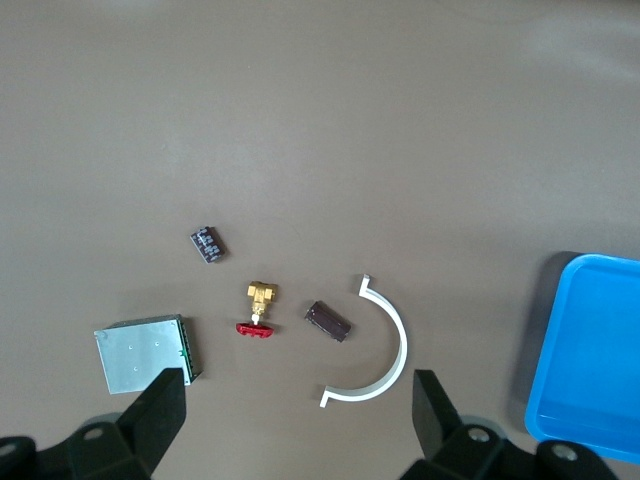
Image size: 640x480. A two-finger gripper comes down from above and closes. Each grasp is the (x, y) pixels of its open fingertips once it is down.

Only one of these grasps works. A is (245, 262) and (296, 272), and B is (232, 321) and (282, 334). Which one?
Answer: B

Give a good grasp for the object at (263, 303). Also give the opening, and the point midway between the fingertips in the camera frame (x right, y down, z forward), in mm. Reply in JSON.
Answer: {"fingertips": [[247, 303], [274, 310]], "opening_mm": 39, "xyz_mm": [-89, 90, 553]}

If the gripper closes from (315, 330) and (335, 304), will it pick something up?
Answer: Yes

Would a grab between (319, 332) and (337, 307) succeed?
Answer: Yes

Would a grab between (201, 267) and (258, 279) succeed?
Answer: No

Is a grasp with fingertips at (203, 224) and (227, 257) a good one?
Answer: Yes

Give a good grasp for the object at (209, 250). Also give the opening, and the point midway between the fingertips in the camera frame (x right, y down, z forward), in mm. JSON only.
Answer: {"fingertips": [[183, 237], [239, 253]], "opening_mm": 86, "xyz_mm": [-160, 2, 557]}

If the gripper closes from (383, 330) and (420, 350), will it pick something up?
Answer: Yes

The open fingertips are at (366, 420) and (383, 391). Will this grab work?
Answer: No

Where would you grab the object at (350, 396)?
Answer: [[388, 354], [409, 361]]

